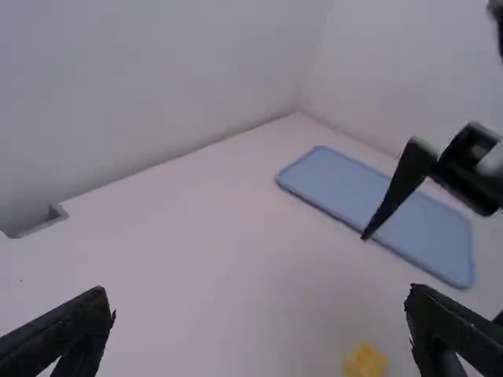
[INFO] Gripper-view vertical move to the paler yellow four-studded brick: down
